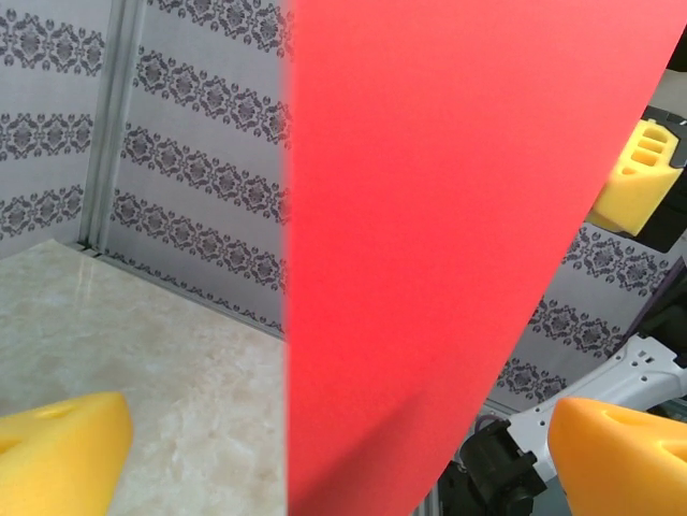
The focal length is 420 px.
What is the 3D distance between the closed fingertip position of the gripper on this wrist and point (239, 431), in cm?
50.7

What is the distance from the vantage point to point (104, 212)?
32.73 inches

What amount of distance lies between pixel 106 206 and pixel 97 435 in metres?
0.863

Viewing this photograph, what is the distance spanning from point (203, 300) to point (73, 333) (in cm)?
27.4

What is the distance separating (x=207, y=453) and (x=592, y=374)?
0.451 m

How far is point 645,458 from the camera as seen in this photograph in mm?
66

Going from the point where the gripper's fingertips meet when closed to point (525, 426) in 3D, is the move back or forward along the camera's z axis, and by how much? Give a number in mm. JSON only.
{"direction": "forward", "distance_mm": 366}

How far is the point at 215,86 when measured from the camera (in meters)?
0.727

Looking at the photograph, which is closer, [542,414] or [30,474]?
[30,474]

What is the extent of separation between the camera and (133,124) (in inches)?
30.40

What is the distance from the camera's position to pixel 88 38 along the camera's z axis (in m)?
0.680

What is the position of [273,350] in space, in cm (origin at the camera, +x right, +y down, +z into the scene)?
(-10.8, 15.2, 72.2)

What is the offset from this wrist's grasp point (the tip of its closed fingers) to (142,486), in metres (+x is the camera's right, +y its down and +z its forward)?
(-0.205, 0.201, 0.345)

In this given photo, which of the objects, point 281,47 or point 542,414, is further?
point 281,47

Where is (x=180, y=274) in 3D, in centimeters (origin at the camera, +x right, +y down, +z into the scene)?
(-31.5, 2.6, 85.3)

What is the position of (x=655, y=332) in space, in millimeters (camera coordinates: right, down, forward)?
(349, 78, 458)

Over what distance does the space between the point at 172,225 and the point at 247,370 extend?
13.61 inches

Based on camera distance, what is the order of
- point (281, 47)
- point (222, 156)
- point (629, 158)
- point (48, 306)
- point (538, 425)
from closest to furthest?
point (629, 158) → point (538, 425) → point (48, 306) → point (281, 47) → point (222, 156)

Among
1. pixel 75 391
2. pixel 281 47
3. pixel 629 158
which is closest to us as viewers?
pixel 629 158

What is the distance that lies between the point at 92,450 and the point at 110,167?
83.7cm

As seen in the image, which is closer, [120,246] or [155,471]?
[155,471]

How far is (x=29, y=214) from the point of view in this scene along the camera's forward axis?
702mm

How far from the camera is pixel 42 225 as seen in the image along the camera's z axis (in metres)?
0.735

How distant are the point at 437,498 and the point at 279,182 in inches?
21.51

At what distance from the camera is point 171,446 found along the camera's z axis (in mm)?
492

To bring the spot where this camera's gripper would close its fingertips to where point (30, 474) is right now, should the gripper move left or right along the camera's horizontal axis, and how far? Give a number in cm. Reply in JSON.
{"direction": "left", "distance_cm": 4.9}

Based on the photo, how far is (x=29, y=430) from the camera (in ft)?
0.236
